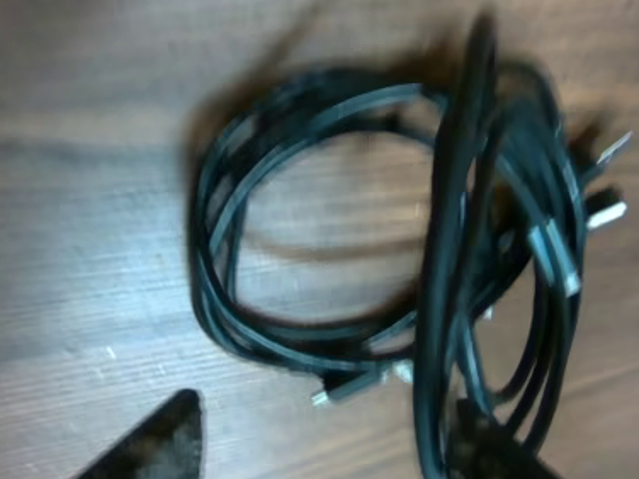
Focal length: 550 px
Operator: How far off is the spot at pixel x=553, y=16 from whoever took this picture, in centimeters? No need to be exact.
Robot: 16 cm
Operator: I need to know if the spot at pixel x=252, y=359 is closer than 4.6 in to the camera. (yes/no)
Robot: No
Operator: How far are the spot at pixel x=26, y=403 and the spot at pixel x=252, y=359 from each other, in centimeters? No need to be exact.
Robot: 8 cm
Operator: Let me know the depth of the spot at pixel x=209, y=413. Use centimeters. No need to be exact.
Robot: 22 cm
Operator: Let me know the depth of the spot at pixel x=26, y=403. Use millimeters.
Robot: 188 mm
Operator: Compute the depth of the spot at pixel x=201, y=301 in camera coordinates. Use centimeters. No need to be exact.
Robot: 18 cm
